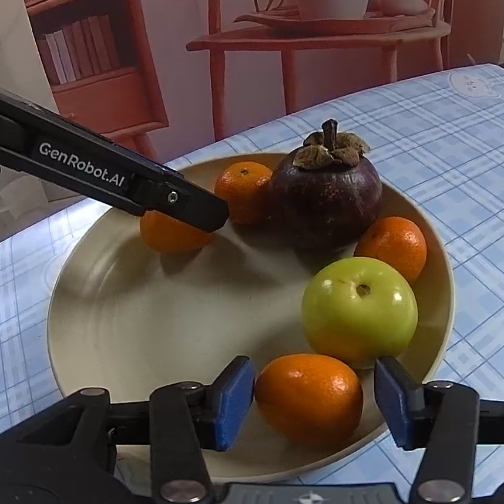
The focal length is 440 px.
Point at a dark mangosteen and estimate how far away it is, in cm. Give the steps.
Position in the image: (326, 196)
Opposite edges: (283, 231), (366, 156)
Span in pixels = √((366 − 283)² + (231 − 156)²) = 112 px
Real span ≈ 5.4 cm
Depth = focal length × real span / span in pixels = 440 × 5.4 / 112 = 21.2 cm
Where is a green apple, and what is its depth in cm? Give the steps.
Position in the image: (359, 312)
Opposite edges: (301, 312), (417, 312)
Span in pixels = 417 − 301 = 116 px
Real span ≈ 4.4 cm
Depth = focal length × real span / span in pixels = 440 × 4.4 / 116 = 16.7 cm
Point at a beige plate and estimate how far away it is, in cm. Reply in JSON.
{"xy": [115, 316], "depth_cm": 20.4}
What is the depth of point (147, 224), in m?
0.216
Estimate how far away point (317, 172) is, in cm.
20.1
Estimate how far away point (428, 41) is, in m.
0.695
